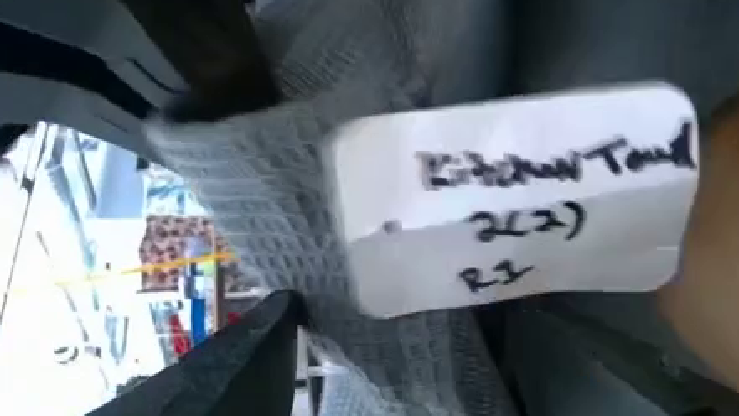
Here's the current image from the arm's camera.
1. How much more remote from the camera is the point at (180, 64) than the point at (672, 178)?
approximately 2.8 cm
2. Distance of the point at (280, 309) from camera < 5 cm?
no
3. How far into the scene is the point at (718, 150), counting from the camera?
approximately 13.6 cm
4. How far away from the viewer does the point at (458, 213) sit?
approximately 8.7 cm
5. Which object has the greater depth, the point at (14, 349) or the point at (733, 228)?
the point at (14, 349)
6. Not the pixel distance, the real one: how far is the point at (733, 228) from the point at (718, 150)?
approximately 2.0 cm
